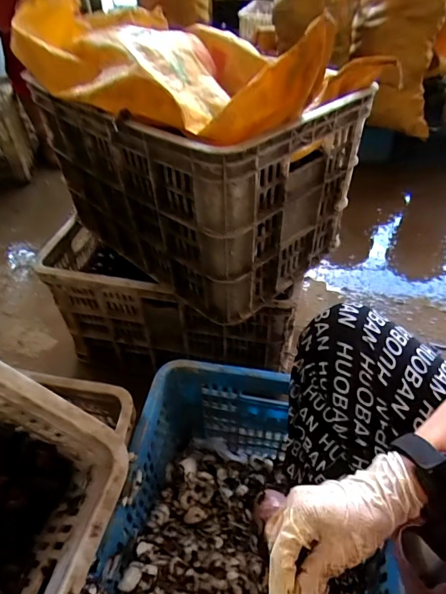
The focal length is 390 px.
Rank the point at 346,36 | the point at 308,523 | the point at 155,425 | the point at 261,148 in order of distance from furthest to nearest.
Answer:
the point at 346,36 > the point at 155,425 > the point at 261,148 > the point at 308,523

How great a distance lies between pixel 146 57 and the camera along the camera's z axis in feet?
1.754

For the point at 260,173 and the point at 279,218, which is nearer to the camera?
the point at 260,173

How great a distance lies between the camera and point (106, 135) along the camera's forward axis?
0.588m

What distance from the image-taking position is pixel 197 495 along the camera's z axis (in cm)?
64.9

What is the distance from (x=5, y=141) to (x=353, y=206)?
1582mm

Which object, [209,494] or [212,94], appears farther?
[209,494]

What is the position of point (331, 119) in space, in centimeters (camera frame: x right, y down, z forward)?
(13.9, -22.7, 49.6)

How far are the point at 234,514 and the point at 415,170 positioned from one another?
118.5 cm

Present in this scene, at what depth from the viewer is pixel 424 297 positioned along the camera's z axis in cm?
100.4

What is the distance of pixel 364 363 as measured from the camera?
0.428m

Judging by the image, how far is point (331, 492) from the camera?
1.095ft

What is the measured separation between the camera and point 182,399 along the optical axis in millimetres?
658

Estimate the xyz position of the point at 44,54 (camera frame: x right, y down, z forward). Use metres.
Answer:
(-0.287, -0.390, 0.626)

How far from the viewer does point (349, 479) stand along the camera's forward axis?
34.6cm

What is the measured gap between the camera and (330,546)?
30.9 centimetres

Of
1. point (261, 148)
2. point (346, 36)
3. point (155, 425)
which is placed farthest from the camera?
point (346, 36)

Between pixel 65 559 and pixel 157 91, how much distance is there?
1.757 ft

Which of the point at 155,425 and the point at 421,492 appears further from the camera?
the point at 155,425

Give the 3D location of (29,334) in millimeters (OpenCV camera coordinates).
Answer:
(-512, 100, 1021)

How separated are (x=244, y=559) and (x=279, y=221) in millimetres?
487

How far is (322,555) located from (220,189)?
387 mm

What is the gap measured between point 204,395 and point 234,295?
183mm
